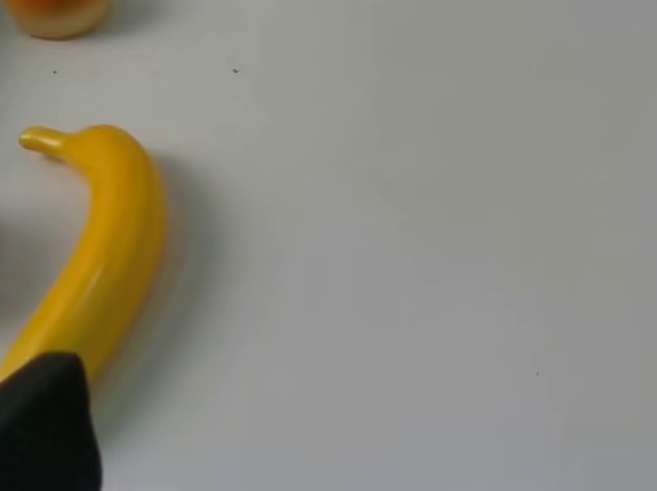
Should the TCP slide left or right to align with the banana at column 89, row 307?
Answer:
Should be left.
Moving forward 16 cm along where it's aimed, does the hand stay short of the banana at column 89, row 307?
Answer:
yes
